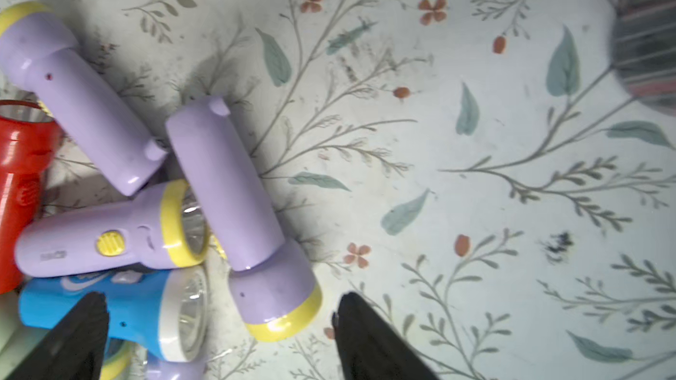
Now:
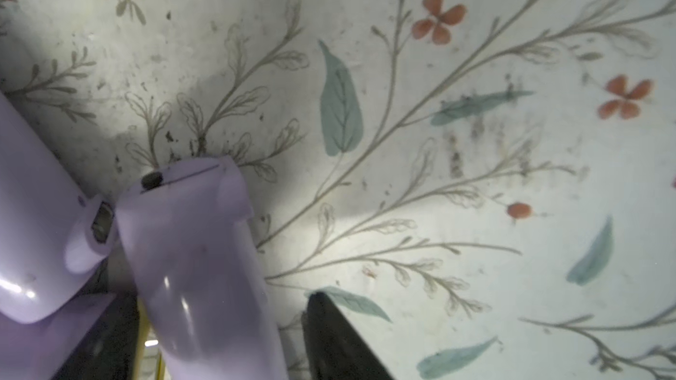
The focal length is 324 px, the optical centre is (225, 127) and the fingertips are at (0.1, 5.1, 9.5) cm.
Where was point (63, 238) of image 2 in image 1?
[143, 144]
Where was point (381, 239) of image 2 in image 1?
[323, 132]
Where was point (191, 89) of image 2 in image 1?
[198, 69]
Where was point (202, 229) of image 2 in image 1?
[203, 116]
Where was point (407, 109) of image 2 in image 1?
[311, 50]
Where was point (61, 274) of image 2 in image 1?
[144, 160]
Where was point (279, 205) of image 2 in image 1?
[258, 124]
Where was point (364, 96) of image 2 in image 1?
[286, 49]
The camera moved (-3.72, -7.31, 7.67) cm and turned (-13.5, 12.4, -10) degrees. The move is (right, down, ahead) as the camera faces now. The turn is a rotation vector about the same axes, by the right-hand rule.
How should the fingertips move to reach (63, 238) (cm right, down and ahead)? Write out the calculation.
Same point in image 1: (143, 144)
Lens distortion: small
With the camera's turn undone = (143, 144) rotated by (13.5, -12.4, 10) degrees = (65, 42)
Shift in y = 42 - 238 = -196 px
Pixels from centre = 42 - 127 = -85 px
Depth = (focal length × move down - pixels from centre × move ahead) / shift = (324 × (-7.31) - (-85) × 7.67) / (-196) = (-2368.44 - (-651.95)) / (-196) = -1716.49 / (-196) = 8.8 cm
Right of the camera ≈ -4.4 cm
Down from the camera ≈ 2.8 cm
Offset = (right, down, depth) - fingertips = (-4.4, 2.8, 8.8) - (0.1, 5.1, 9.5) = (-4.5, -2.3, -0.7) cm
Would closing now pinch that exact spot? no
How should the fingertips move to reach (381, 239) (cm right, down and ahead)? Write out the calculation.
Same point in image 1: (323, 132)
Lens distortion: small
With the camera's turn undone = (323, 132) rotated by (13.5, -12.4, 10) degrees = (256, 67)
Shift in y = 67 - 239 = -172 px
Pixels from centre = 67 - 127 = -60 px
Depth = (focal length × move down - pixels from centre × move ahead) / shift = (324 × (-7.31) - (-60) × 7.67) / (-172) = (-2368.44 - (-460.2)) / (-172) = -1908.24 / (-172) = 11.1 cm
Right of the camera ≈ 5.4 cm
Down from the camera ≈ 3.6 cm
Offset = (right, down, depth) - fingertips = (5.4, 3.6, 11.1) - (0.1, 5.1, 9.5) = (5.3, -1.5, 1.6) cm
Would closing now pinch that exact spot? no
